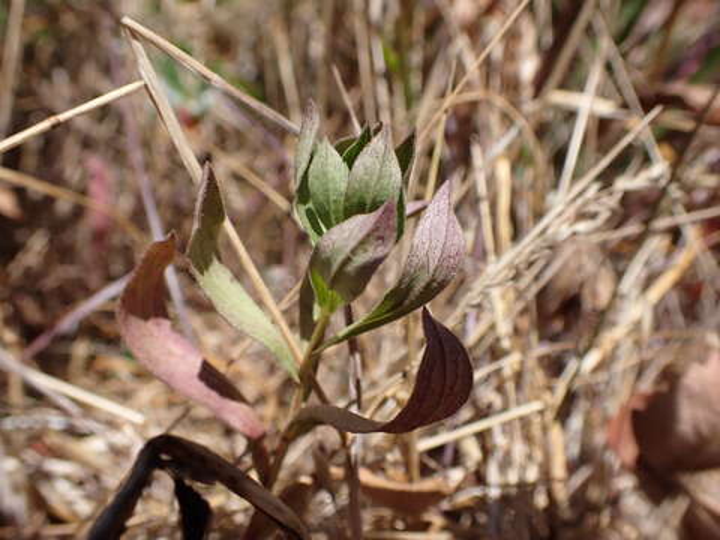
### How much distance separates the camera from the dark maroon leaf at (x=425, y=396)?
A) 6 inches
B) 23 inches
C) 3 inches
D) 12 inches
A

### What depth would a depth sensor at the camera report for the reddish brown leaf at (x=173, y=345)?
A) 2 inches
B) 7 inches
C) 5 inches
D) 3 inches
B

